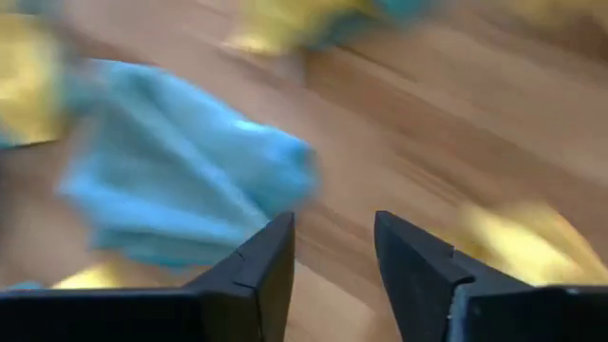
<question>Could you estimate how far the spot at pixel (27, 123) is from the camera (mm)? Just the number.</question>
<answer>325</answer>
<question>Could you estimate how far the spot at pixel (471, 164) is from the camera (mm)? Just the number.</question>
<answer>232</answer>
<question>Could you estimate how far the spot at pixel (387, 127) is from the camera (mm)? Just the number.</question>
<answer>250</answer>
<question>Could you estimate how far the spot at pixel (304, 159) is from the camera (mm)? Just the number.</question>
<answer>255</answer>
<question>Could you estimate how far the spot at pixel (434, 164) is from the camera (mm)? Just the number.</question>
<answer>239</answer>
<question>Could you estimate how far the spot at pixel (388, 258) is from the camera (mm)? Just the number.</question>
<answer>91</answer>
